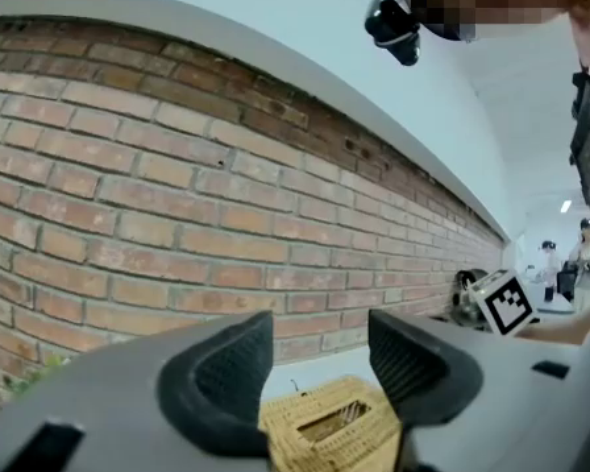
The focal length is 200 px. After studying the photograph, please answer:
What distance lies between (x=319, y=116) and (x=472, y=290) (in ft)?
1.776

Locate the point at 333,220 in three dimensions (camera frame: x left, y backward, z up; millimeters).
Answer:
(-105, -527, 40)

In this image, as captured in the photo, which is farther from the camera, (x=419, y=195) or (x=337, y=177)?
(x=419, y=195)

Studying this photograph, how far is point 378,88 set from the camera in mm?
421

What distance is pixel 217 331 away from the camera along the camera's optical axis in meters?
0.076

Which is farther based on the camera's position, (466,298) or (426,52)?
(426,52)

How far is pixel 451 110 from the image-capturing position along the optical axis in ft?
2.311

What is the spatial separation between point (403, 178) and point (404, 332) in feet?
2.544

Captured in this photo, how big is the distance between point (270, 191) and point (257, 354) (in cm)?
39.2

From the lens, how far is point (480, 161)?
0.922 meters

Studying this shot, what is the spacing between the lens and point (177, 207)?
1.176ft

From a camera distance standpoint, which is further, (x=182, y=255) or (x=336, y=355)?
(x=336, y=355)

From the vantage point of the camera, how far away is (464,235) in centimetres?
102.5

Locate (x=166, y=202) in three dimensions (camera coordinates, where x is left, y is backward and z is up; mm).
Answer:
(246, -349, 59)

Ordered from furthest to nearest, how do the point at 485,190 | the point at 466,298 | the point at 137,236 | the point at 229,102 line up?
the point at 485,190
the point at 229,102
the point at 137,236
the point at 466,298

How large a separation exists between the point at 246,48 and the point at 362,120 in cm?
36.2

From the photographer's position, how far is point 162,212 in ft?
1.135

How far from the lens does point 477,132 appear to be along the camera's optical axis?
97.1cm

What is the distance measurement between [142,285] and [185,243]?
11.3 cm

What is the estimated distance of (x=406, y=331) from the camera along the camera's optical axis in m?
0.067

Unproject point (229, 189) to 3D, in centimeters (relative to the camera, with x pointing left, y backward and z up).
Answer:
(13.8, -40.4, 9.6)

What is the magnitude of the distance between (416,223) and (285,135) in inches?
24.79

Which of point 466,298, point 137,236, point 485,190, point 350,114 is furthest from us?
point 485,190
